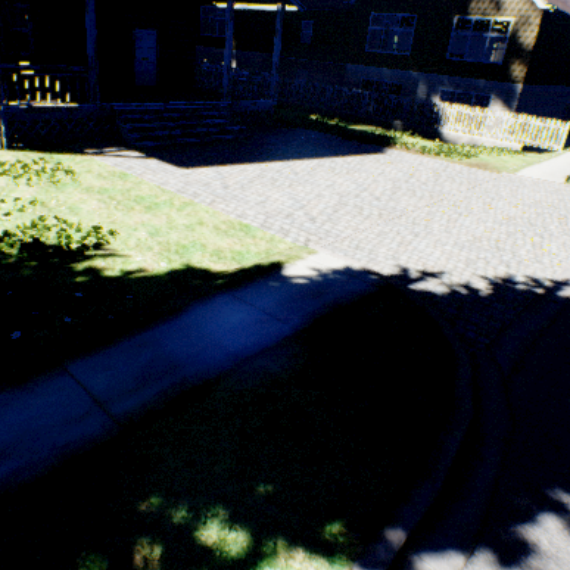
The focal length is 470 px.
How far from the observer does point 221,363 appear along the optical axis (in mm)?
4825

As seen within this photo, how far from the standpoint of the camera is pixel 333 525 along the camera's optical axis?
3406 mm

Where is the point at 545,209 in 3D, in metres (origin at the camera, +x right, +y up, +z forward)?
(6.26, 1.88, 11.31)

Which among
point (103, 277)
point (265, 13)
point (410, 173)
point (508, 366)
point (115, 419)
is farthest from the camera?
point (265, 13)

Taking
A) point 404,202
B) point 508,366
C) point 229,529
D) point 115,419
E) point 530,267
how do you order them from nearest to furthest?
point 229,529 < point 115,419 < point 508,366 < point 530,267 < point 404,202

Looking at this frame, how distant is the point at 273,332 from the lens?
17.7ft

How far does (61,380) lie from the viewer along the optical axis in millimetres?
4349

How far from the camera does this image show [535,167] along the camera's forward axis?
1603 centimetres

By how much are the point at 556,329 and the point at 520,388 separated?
1.68 meters

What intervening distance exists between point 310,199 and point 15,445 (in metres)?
7.85

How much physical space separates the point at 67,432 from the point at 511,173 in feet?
49.0

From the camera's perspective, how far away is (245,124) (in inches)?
687

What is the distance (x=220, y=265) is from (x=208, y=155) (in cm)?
722

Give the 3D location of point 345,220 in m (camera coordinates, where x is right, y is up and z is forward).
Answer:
(1.21, 1.36, 9.39)

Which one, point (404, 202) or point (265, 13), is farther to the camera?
point (265, 13)

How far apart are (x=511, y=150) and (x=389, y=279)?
630 inches

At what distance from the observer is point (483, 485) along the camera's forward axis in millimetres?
3990

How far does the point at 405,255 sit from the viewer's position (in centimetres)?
790

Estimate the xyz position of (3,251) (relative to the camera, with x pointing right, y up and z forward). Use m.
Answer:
(-3.99, 0.52, 6.59)

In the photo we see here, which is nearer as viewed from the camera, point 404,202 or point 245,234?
point 245,234

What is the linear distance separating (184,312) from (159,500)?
2.46 meters

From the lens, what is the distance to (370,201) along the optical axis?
10.8 m
